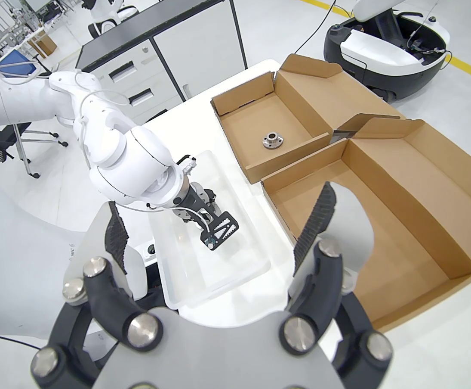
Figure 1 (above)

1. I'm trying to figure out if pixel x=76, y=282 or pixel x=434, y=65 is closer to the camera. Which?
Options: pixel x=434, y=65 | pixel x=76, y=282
pixel x=76, y=282
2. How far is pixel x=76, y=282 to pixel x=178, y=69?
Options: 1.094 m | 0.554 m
1.094 m
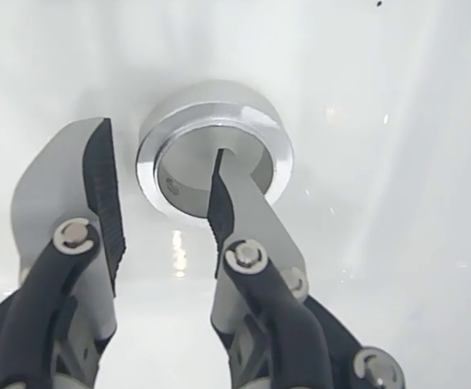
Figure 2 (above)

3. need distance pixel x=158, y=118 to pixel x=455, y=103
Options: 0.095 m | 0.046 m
0.095 m
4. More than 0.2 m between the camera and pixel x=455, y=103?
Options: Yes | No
No
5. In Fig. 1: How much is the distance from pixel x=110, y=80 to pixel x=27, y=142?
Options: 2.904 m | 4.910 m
2.904 m
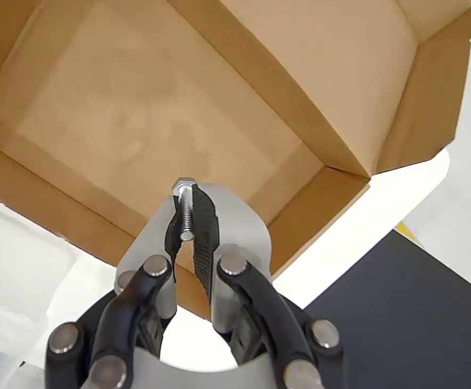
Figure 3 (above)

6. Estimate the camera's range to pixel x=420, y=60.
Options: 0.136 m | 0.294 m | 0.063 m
0.294 m
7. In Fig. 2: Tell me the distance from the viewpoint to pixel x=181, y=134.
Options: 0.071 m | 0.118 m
0.118 m
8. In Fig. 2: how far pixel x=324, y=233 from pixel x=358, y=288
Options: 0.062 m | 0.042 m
0.042 m
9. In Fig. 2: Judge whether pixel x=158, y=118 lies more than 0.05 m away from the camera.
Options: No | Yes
Yes
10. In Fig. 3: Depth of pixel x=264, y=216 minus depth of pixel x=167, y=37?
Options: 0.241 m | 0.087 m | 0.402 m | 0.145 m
0.087 m
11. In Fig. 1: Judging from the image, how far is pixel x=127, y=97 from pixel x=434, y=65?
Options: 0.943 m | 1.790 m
1.790 m
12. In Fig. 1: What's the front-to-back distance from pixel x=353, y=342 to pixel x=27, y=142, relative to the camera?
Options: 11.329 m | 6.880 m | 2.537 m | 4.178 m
2.537 m
